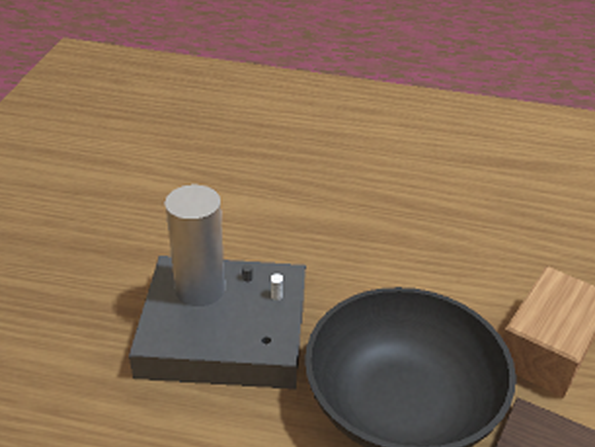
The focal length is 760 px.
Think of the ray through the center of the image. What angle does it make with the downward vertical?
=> About 50 deg
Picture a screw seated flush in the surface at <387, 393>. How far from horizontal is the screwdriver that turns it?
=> About 90 deg
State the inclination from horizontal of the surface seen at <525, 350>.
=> About 89 deg
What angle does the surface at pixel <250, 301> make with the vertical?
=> About 90 deg
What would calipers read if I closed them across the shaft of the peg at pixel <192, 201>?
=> About 2.7 cm
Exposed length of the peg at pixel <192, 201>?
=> About 6.1 cm
